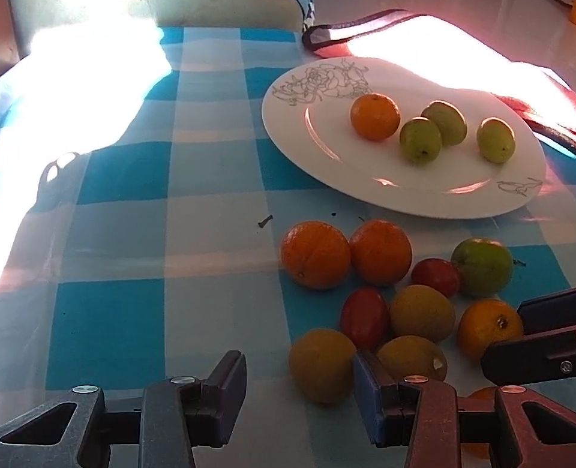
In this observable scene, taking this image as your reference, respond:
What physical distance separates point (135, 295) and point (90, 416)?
130 millimetres

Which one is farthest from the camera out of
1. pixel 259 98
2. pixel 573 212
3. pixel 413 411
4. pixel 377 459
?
pixel 259 98

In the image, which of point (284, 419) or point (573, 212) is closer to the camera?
point (284, 419)

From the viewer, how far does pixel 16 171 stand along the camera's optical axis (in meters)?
0.268

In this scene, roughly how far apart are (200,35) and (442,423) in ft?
1.389

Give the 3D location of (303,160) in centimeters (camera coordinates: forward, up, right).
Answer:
(25.8, 4.3, 0.9)

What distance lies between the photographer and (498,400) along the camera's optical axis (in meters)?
0.088

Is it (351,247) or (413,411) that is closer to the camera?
(413,411)

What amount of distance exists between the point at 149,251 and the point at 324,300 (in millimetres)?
92

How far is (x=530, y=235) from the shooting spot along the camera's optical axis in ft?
0.817

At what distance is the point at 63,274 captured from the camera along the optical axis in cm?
20.8

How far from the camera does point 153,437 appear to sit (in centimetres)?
7.5

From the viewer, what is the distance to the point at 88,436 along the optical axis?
73 millimetres

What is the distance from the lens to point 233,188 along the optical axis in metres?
0.259

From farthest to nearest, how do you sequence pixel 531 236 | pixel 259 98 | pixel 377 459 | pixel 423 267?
pixel 259 98 > pixel 531 236 > pixel 423 267 > pixel 377 459

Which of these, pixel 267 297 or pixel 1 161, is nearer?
pixel 267 297

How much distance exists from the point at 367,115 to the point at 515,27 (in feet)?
5.944

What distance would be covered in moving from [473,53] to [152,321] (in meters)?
0.365

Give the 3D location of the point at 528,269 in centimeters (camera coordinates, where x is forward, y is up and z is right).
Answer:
(23.0, -1.9, 13.7)

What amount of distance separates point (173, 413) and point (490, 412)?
0.068 meters

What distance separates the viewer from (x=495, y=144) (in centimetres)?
27.4

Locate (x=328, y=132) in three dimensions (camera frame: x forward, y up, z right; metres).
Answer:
(0.294, 0.068, 0.027)

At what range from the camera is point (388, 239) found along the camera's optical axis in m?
0.206
